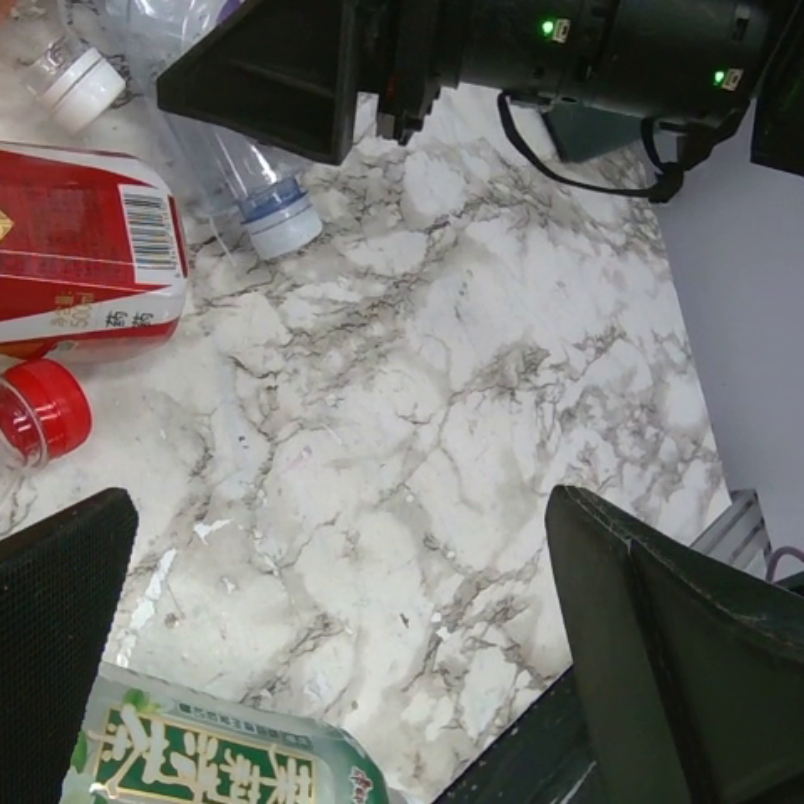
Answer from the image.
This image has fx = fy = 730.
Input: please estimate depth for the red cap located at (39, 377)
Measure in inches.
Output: 8.8 inches
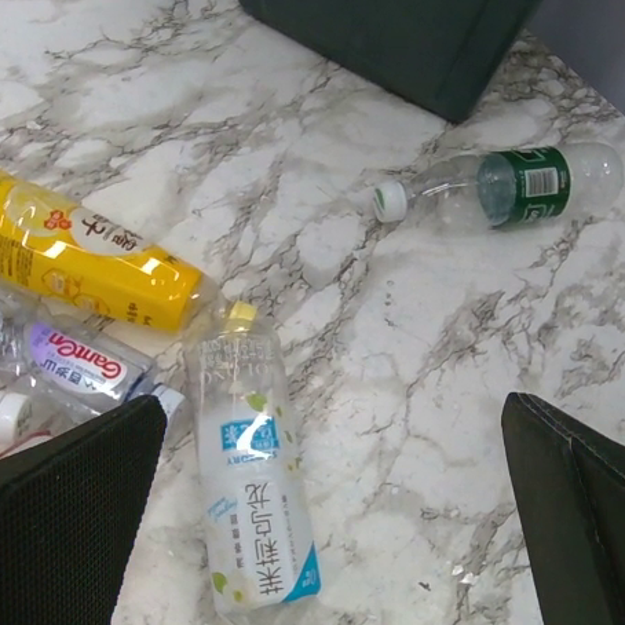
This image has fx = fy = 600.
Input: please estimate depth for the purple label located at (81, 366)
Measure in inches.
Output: 13.9 inches
